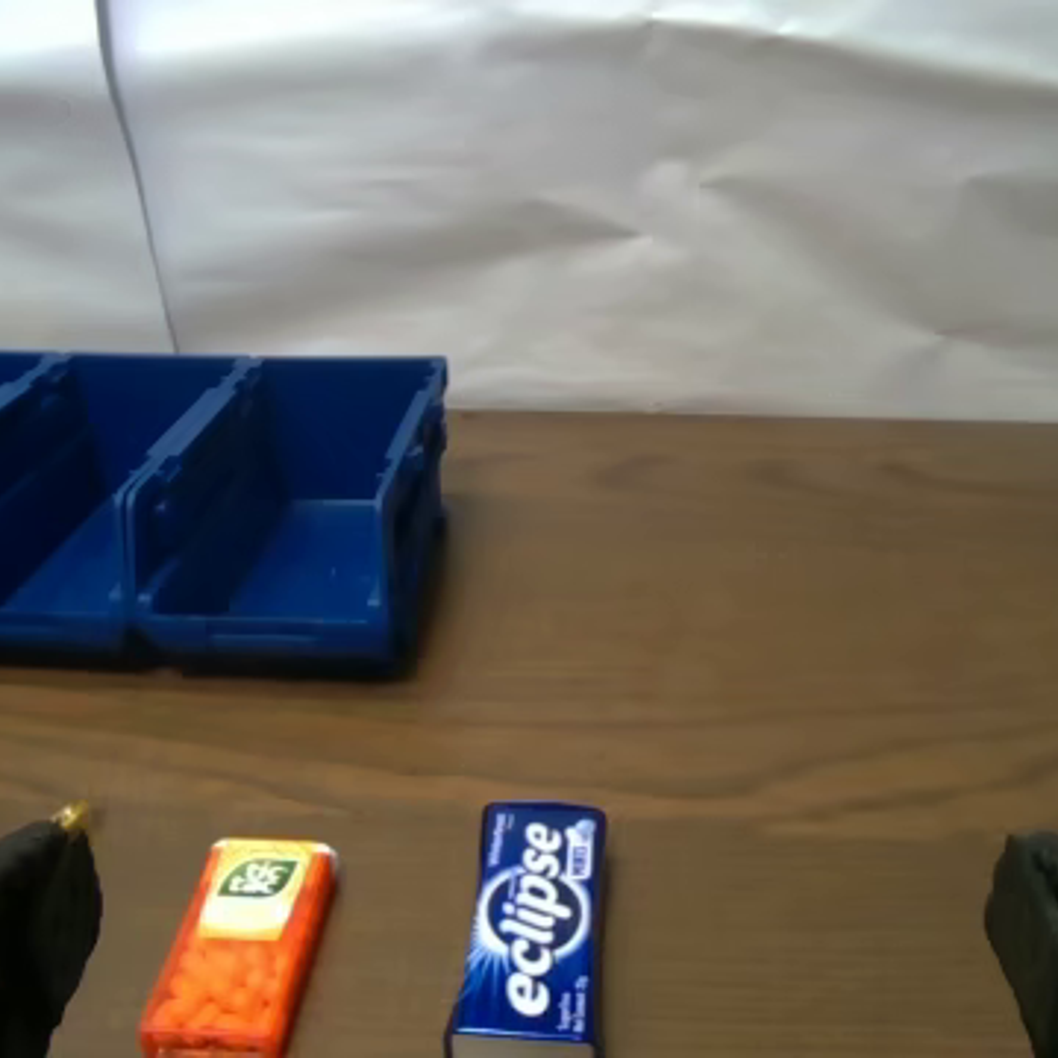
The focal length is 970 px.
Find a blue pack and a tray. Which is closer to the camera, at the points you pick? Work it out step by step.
Blue pack: at (521, 927), depth ≈ 25.1 cm
Tray: at (60, 504), depth ≈ 47.0 cm
Compare the depths: 25.1 < 47.0
Answer: blue pack
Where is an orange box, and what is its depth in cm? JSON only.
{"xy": [233, 900], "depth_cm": 27.6}
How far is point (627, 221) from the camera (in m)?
0.55
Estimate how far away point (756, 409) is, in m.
0.61
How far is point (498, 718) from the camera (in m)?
0.37
